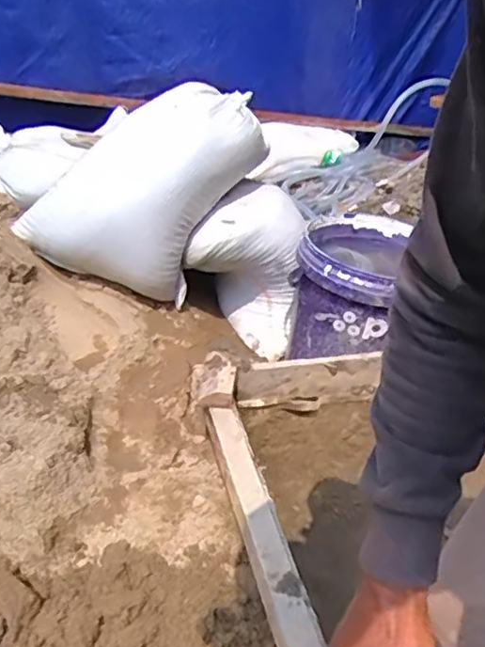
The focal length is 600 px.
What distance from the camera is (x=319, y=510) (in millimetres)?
1158

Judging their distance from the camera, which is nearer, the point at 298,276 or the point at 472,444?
the point at 472,444

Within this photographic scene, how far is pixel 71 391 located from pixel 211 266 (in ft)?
1.379

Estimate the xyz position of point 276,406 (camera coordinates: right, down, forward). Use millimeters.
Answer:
(64, 155, 1111)

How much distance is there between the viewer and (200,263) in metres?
1.295

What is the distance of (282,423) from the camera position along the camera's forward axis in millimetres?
1137

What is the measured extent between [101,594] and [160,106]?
89.9 cm

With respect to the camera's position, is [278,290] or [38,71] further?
[38,71]

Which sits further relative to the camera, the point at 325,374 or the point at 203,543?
the point at 325,374

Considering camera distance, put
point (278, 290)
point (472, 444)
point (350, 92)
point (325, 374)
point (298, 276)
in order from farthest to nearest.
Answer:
point (350, 92) > point (278, 290) > point (298, 276) > point (325, 374) > point (472, 444)

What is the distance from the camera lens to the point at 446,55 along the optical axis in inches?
95.26

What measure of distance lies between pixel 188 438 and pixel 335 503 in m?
0.332

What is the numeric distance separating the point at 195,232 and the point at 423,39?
1.682m

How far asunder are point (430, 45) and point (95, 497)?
7.344 ft

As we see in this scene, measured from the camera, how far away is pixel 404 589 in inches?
15.89

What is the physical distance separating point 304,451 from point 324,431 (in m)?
0.064

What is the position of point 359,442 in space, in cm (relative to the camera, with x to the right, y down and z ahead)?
(23.6, 24.0, 120.2)

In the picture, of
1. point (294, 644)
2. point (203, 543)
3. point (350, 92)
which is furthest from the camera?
point (350, 92)

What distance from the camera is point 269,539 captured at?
0.759 meters

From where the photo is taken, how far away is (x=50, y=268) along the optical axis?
123.5cm

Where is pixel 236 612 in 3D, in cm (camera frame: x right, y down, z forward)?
(-0.8, 37.4, 76.8)

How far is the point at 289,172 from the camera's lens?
2.169m

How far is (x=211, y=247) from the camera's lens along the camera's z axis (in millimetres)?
1258
